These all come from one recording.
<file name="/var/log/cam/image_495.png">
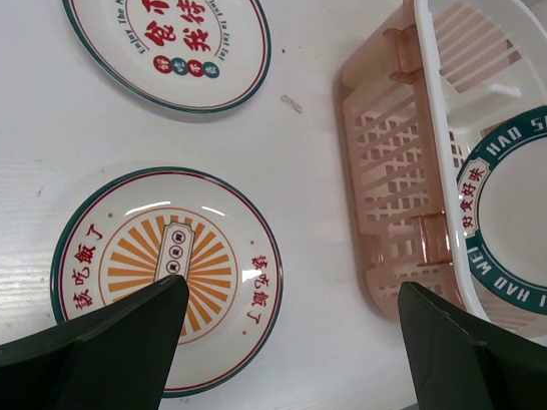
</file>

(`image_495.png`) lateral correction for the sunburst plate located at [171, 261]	Left
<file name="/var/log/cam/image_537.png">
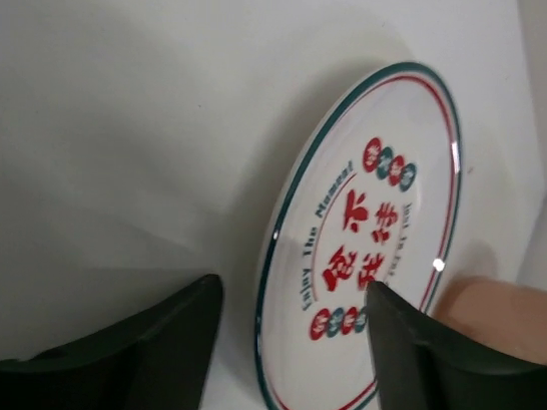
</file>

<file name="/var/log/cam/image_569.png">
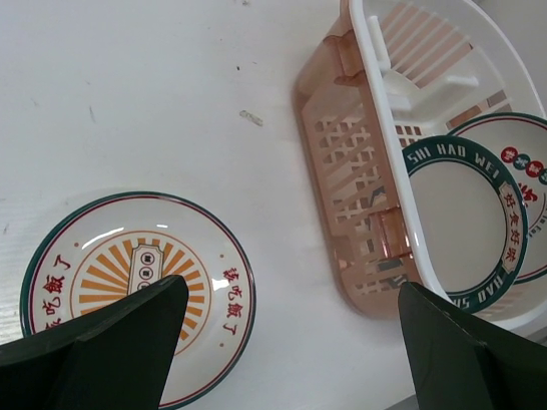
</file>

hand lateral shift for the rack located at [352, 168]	5.3 cm right
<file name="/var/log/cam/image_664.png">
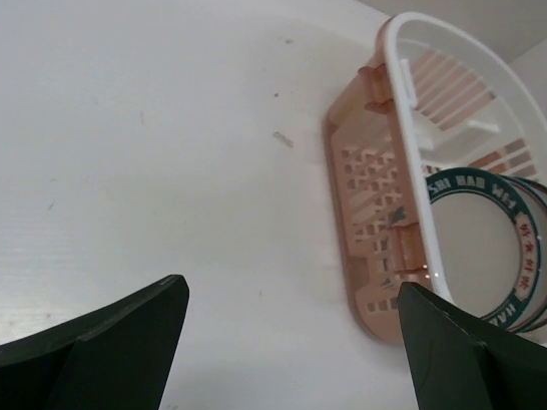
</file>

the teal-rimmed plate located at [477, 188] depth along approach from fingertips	23.7 cm
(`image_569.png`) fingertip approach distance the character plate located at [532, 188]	23.7 cm
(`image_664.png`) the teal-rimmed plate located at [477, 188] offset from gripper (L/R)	19.1 cm right
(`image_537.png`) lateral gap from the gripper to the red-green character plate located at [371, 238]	4.4 cm right
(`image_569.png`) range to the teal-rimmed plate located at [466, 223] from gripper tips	31.9 cm
